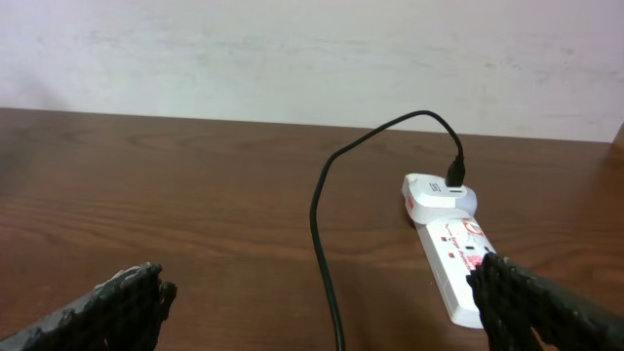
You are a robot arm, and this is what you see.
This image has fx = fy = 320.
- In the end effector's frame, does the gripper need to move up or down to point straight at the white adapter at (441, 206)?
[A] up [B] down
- [B] down
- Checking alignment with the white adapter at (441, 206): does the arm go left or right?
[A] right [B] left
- [A] right
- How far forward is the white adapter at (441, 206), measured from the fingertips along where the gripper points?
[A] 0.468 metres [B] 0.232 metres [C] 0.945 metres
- [B] 0.232 metres
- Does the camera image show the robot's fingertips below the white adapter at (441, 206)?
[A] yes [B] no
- [A] yes
